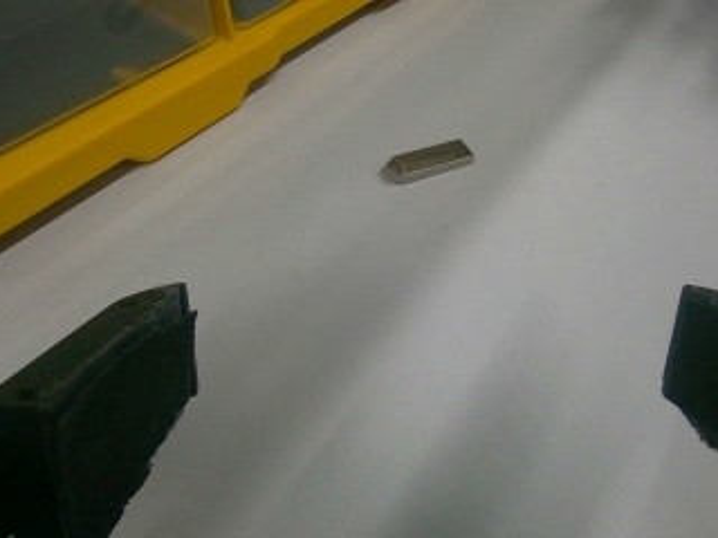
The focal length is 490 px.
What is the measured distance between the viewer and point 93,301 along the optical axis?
0.544 feet

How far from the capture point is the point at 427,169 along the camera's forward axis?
0.200 metres

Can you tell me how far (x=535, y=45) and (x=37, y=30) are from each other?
0.235 m

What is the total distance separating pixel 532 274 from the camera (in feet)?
0.575

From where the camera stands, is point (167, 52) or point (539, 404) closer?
point (539, 404)

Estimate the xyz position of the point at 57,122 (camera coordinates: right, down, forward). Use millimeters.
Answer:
(-105, -51, 175)

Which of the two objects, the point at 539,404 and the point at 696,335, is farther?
the point at 539,404

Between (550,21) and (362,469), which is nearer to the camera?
(362,469)

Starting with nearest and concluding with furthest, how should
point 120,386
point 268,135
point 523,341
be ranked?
point 120,386, point 523,341, point 268,135

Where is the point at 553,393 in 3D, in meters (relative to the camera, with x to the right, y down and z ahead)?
(0.061, 0.039, 0.148)

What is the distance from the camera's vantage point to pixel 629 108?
236mm

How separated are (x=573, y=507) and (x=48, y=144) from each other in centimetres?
20.1

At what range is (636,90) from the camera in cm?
24.6

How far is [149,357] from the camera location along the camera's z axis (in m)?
0.075

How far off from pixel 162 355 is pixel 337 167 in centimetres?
14.1

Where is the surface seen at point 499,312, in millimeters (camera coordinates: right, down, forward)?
(48, 15, 165)

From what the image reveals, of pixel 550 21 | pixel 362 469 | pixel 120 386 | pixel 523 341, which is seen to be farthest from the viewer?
pixel 550 21

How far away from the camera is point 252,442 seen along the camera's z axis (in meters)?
0.139

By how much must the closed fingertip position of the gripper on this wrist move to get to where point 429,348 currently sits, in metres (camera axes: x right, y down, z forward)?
(0.007, 0.018, 0.044)

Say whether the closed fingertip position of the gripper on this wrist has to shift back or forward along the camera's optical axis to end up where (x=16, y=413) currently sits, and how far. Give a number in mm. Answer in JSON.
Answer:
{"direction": "back", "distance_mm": 57}

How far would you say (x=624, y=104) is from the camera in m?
0.239

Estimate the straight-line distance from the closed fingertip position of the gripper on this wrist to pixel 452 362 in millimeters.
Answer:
49

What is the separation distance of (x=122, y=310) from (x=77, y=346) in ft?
0.037

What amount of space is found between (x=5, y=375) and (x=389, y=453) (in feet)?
0.383

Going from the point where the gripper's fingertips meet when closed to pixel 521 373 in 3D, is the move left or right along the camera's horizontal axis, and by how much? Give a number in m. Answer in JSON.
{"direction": "right", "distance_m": 0.036}

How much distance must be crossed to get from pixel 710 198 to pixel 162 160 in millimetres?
233

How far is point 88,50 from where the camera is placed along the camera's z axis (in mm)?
170
